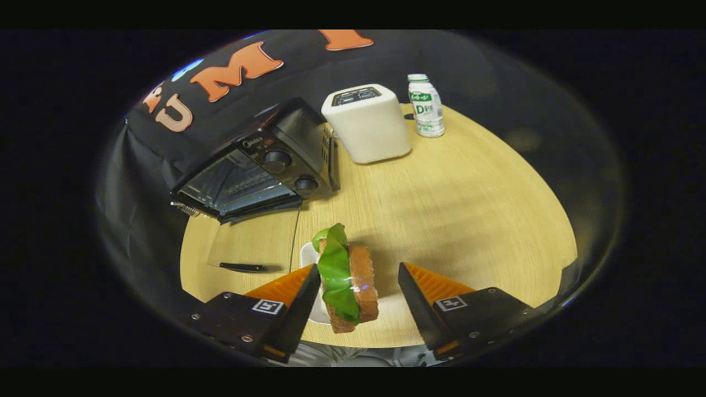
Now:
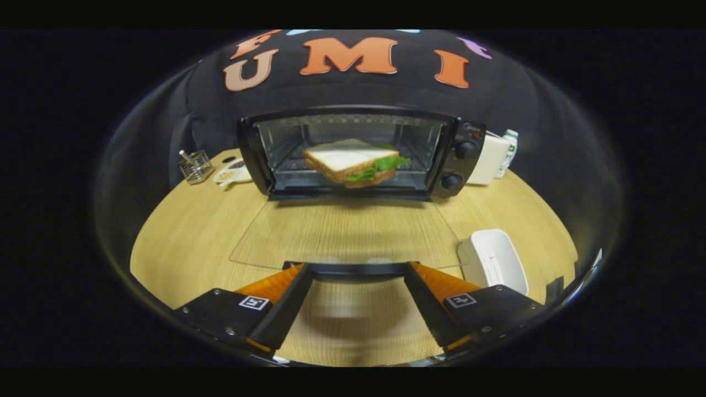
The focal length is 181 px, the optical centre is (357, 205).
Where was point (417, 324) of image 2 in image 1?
hidden
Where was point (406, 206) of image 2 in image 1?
[294, 208]
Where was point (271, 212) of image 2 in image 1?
[227, 230]
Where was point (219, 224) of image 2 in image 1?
[209, 245]
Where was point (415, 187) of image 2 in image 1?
[289, 194]
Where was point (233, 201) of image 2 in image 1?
[213, 226]
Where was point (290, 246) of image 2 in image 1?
[234, 253]
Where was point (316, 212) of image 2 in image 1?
[245, 226]
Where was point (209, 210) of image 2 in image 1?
[204, 236]
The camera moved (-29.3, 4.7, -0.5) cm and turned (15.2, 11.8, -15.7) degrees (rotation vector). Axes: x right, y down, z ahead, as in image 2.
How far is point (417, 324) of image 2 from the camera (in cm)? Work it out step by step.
Match in image 1: hidden, so can't triangulate
Estimated depth ≈ 15.5 cm
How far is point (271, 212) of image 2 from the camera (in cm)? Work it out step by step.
Match in image 1: (227, 230)
Lens distortion: too large to triangulate
Estimated depth ≈ 30.0 cm
